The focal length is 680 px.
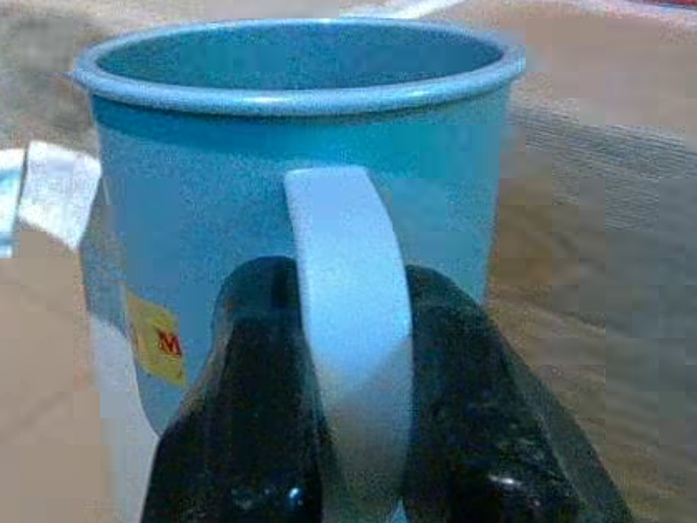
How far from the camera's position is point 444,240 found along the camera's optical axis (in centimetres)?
12.5

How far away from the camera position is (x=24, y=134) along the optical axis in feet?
1.343

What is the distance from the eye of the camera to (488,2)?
0.448 m

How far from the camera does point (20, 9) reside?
1.204ft

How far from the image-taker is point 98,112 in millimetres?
118

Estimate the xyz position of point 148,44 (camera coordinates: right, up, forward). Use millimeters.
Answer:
(-47, 51, 153)

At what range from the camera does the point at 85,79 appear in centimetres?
11.1

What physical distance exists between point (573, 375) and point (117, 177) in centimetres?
23.2

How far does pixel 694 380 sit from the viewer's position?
0.268 m

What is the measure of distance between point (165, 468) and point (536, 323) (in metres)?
0.249

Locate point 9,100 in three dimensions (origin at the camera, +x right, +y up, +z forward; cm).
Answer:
(-21.0, 9.9, 39.9)

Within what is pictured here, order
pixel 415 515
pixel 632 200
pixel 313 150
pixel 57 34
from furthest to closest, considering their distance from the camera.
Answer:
pixel 57 34 → pixel 632 200 → pixel 313 150 → pixel 415 515

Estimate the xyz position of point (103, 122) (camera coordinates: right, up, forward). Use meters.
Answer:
(-0.044, 0.025, 0.117)

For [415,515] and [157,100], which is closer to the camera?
[415,515]

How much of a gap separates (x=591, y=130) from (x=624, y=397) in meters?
0.114

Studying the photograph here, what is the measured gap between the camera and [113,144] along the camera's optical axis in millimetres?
117

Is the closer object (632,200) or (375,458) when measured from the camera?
(375,458)

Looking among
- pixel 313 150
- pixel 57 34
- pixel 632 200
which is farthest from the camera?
pixel 57 34

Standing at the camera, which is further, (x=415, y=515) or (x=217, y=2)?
(x=217, y=2)

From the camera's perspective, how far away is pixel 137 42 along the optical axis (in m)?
0.150

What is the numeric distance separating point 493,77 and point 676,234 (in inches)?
6.38

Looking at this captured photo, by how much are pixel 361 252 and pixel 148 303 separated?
0.214 ft

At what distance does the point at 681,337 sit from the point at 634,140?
7.7 centimetres
